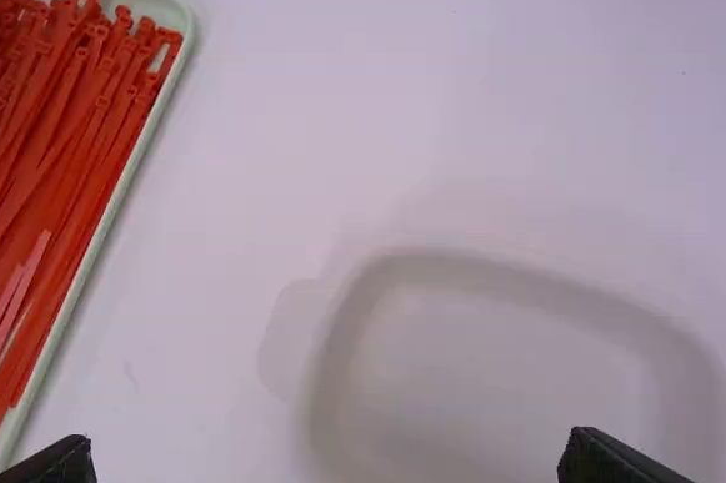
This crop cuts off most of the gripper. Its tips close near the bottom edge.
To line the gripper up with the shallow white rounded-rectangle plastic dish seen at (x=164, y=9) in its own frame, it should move 4.7 inches to the left and 3.8 inches up.
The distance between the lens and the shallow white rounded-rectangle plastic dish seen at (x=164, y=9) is 13.8 inches.
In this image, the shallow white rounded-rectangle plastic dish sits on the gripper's left.
